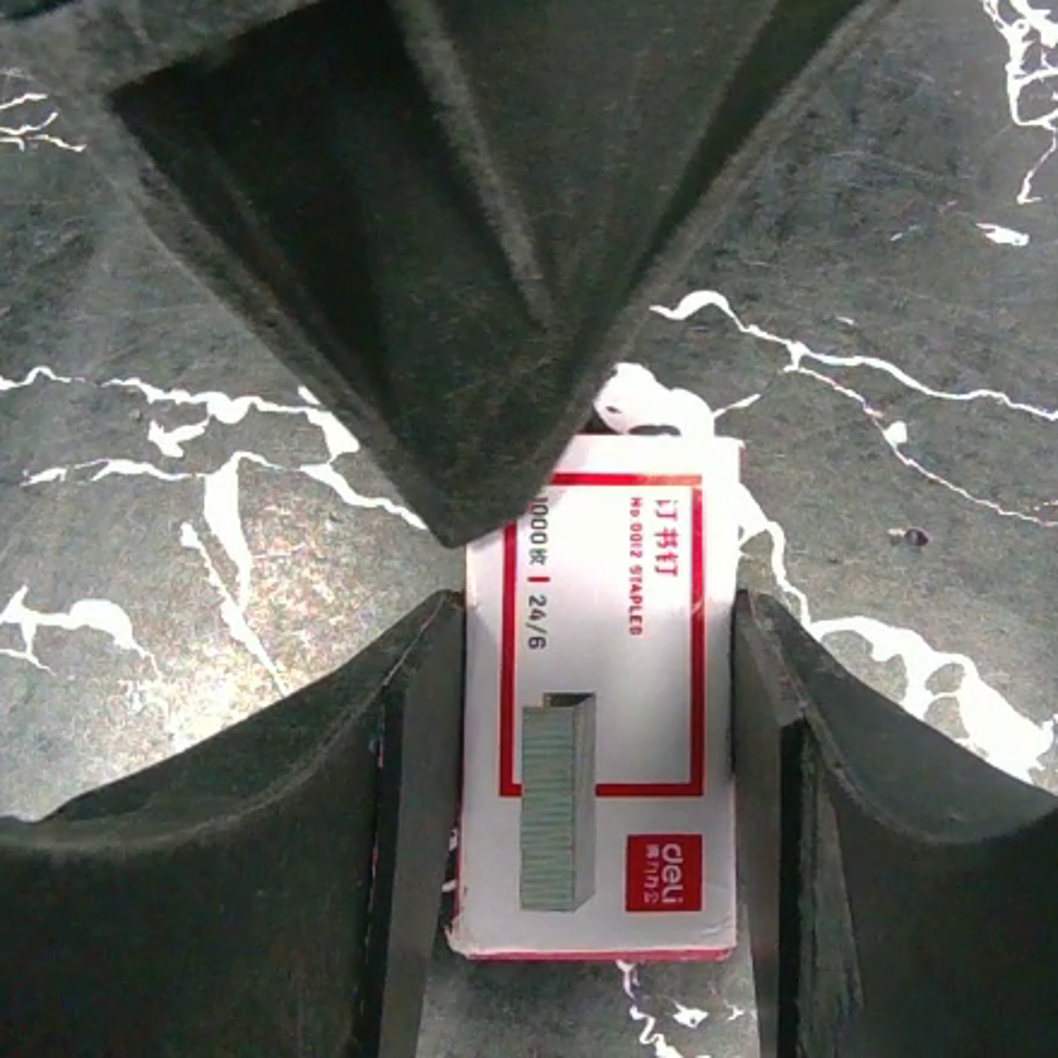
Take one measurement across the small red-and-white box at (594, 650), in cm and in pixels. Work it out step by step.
True size ≈ 6.9 cm
Edges: (593, 961), (596, 436)
Size in the image = √((596 − 593)² + (961 − 436)²) = 525 px
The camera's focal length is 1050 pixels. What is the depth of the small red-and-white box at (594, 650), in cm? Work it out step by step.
Depth = focal length × true size ÷ size in the image = 1050 × 6.9 ÷ 525 = 13.8 cm
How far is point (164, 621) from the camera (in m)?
0.151
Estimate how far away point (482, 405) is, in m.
0.113
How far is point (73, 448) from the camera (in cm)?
15.2
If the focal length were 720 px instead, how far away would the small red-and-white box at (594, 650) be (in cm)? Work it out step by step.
Depth = focal length × true size ÷ size in the image = 720 × 6.9 ÷ 525 = 9.5 cm
